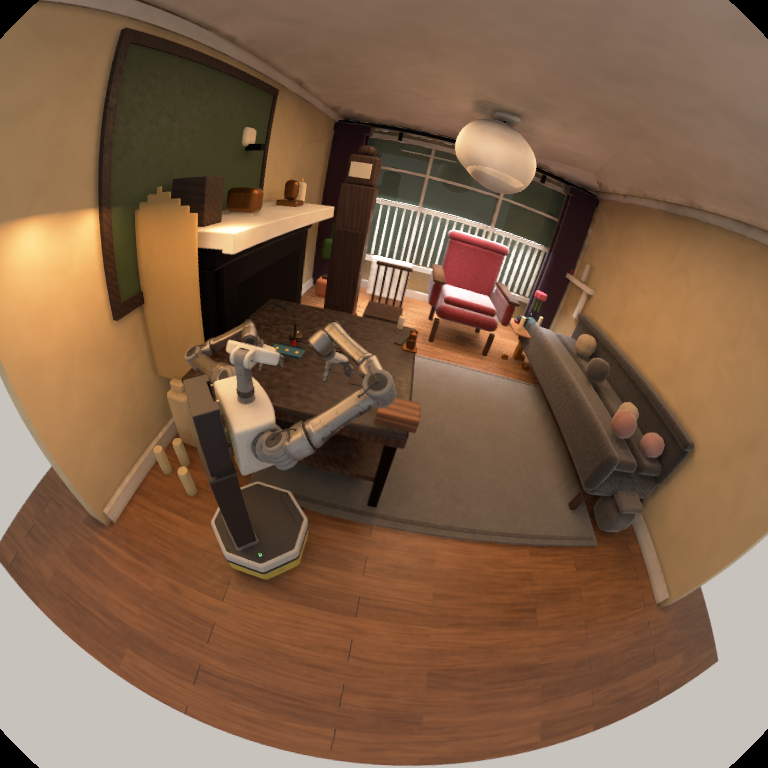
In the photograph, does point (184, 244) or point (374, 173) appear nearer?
point (184, 244)

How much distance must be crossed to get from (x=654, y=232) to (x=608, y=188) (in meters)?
1.276

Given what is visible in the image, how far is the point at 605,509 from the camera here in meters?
2.053

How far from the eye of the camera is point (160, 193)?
3.587ft

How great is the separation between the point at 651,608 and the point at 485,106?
478.8cm

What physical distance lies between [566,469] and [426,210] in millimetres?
4219

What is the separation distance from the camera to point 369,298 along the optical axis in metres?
5.112

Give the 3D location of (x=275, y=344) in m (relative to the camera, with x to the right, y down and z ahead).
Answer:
(-0.720, -0.262, 1.969)

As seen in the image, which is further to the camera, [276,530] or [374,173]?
[374,173]

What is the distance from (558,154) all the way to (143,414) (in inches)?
199.19

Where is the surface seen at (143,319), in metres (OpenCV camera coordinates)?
(-1.540, -0.413, 1.548)

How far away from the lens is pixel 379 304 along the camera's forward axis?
3716mm

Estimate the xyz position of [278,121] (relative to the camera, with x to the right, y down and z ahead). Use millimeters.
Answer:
(-1043, -2595, 2178)

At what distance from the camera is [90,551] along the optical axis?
115.4cm

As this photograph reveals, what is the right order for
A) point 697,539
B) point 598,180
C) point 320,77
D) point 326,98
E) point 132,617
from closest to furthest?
point 132,617, point 697,539, point 320,77, point 326,98, point 598,180

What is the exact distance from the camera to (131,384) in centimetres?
155.3

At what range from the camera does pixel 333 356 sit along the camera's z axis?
1.233 m

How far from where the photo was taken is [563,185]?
3.934 meters

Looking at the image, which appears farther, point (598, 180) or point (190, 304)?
point (598, 180)

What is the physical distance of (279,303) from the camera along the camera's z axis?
247.8 centimetres

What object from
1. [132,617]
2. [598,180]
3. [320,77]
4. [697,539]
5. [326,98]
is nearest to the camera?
[132,617]

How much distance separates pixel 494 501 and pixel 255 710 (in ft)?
7.158

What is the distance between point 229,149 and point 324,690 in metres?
3.565
